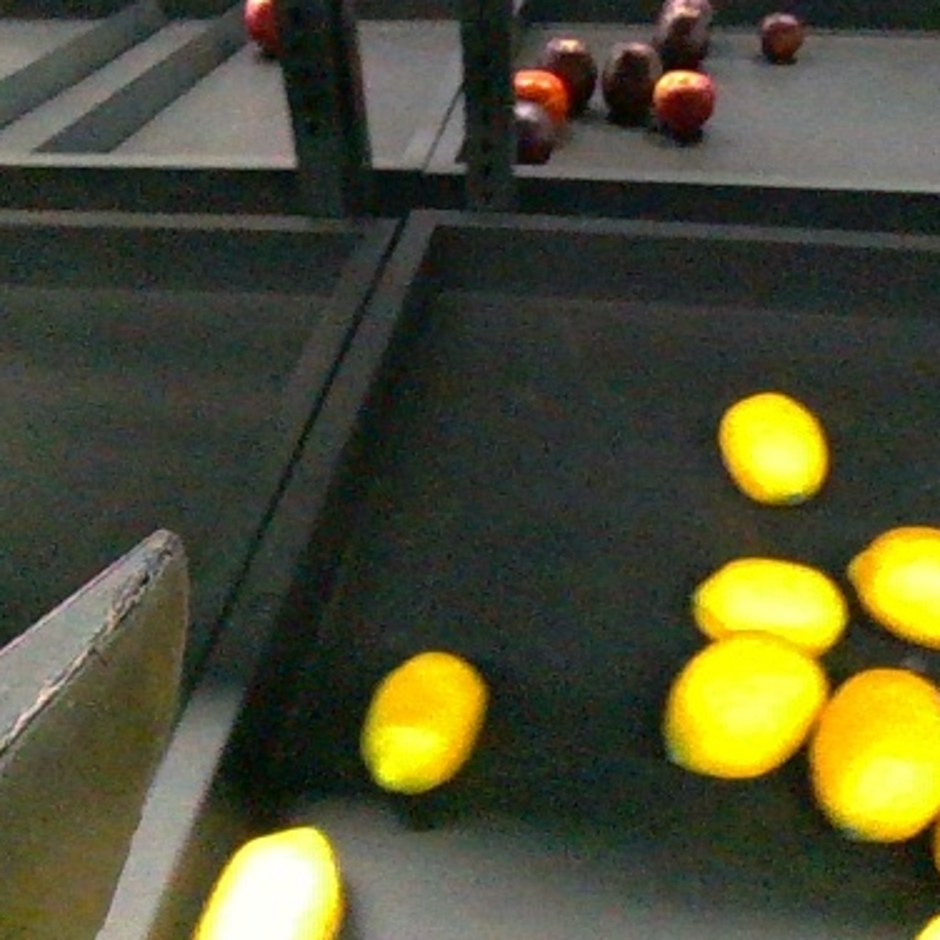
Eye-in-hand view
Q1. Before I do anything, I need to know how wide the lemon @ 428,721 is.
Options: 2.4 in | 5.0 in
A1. 2.4 in

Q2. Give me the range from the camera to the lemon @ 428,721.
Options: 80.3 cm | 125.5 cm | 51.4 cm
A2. 51.4 cm

